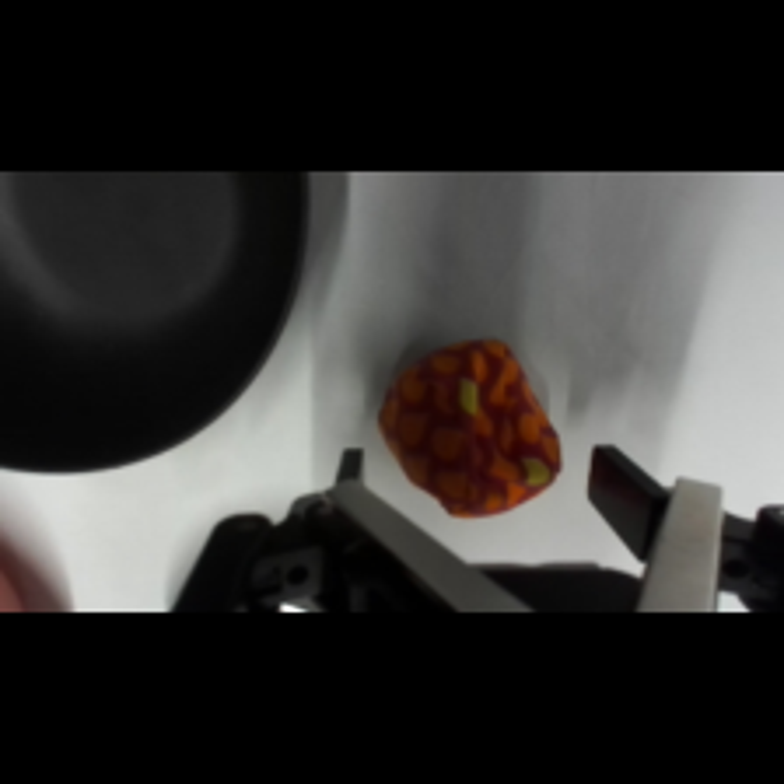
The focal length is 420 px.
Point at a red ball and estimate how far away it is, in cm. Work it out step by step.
Position in the image: (470, 425)
Edge pixels: (427, 355), (509, 510)
Span in the image = √((509 - 427)² + (510 - 355)²) = 175 px
True span ≈ 6.2 cm
Distance = focal length × true span / span in the image = 420 × 6.2 / 175 = 14.9 cm
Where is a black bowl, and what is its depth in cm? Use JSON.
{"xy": [124, 316], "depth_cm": 17.3}
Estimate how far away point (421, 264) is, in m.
0.167
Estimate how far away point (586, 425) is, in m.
0.183
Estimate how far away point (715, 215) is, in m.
0.159
